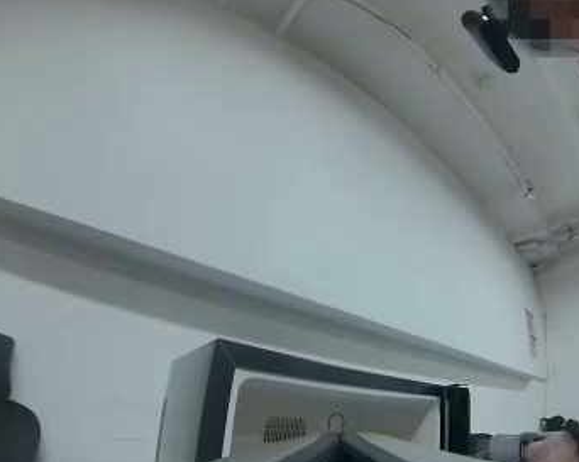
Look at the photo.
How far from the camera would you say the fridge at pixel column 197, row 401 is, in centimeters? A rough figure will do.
20 cm
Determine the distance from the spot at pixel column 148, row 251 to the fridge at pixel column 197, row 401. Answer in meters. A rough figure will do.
0.65 m
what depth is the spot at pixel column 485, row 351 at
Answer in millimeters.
1218 mm
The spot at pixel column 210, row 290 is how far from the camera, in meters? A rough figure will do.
0.84 m
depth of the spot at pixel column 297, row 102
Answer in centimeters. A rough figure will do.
136 cm
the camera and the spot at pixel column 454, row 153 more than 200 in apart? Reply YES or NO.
NO
